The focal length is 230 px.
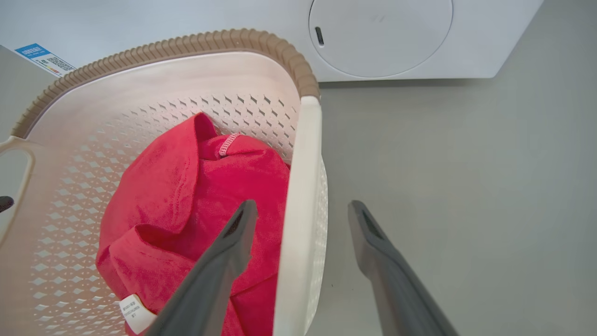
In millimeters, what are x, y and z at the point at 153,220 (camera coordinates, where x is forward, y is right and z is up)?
(184, -117, -41)

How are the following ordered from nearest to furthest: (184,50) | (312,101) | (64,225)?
(312,101), (184,50), (64,225)

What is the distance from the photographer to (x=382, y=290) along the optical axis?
2.58 inches

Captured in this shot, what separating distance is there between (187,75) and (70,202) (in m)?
0.188

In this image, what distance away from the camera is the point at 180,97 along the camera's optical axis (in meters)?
0.194

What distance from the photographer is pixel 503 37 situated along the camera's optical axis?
0.163 metres

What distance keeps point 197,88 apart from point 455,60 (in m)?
0.218

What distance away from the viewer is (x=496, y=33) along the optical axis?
6.34 inches

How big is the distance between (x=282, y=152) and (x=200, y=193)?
3.26 inches

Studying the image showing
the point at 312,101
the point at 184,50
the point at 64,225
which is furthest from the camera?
the point at 64,225

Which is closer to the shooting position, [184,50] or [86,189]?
[184,50]

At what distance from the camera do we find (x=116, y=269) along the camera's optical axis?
0.167m

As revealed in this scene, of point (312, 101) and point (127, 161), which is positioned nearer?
point (312, 101)

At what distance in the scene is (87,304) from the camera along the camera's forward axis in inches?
8.34

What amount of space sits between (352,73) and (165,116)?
188mm

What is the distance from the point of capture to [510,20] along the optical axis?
0.492ft

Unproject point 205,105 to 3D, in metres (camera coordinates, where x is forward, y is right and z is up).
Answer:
(0.197, -0.080, 0.055)

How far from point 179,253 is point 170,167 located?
0.074 m

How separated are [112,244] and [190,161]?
3.30 inches

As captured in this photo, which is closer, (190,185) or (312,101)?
(312,101)

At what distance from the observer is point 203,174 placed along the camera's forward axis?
0.647 feet

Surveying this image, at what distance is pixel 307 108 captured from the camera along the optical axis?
0.101 metres

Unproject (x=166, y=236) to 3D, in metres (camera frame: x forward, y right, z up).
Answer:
(0.177, -0.102, -0.052)
